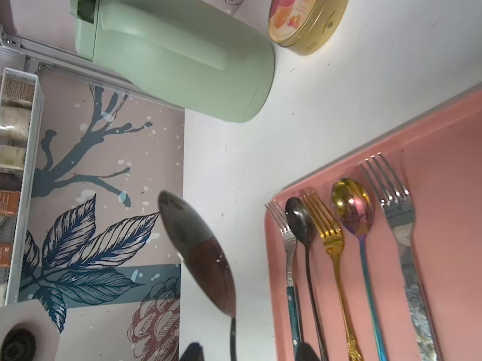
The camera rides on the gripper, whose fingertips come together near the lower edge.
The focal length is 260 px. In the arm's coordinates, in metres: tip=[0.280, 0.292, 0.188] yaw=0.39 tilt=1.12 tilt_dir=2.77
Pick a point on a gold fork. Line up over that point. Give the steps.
Gold fork: pixel (330, 232)
Spot straight below the gripper: (448, 313)
Error right in the image ~ -0.096 m
Error up in the image ~ 0.064 m
Image right, in the arm's axes = (cos(yaw), sin(yaw)) = (cos(0.39), sin(0.39)) = (0.925, 0.380)
Image up, in the arm's axes = (-sin(yaw), cos(yaw)) = (-0.380, 0.925)
Move = error right * image right + error up * image up = -0.096 * (0.925, 0.380) + 0.064 * (-0.380, 0.925) = (-0.113, 0.023) m
Goal = tip + move = (0.280, 0.292) + (-0.113, 0.023) = (0.167, 0.315) m
Length of the move = sqrt((-0.113)**2 + 0.023**2) = 0.115 m
Lined up to begin with (within 0.02 m)? 0.115 >= 0.02, so no
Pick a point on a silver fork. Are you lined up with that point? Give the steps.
Silver fork: pixel (278, 214)
Spot straight below the gripper: (448, 313)
Error right in the image ~ -0.181 m
Error up in the image ~ 0.095 m
Image right, in the arm's axes = (cos(yaw), sin(yaw)) = (cos(0.39), sin(0.39)) = (0.925, 0.380)
Image up, in the arm's axes = (-sin(yaw), cos(yaw)) = (-0.380, 0.925)
Move = error right * image right + error up * image up = -0.181 * (0.925, 0.380) + 0.095 * (-0.380, 0.925) = (-0.204, 0.019) m
Goal = tip + move = (0.280, 0.292) + (-0.204, 0.019) = (0.076, 0.311) m
Length of the move = sqrt((-0.204)**2 + 0.019**2) = 0.205 m
Lined up (within 0.02 m)? 0.205 >= 0.02, so no
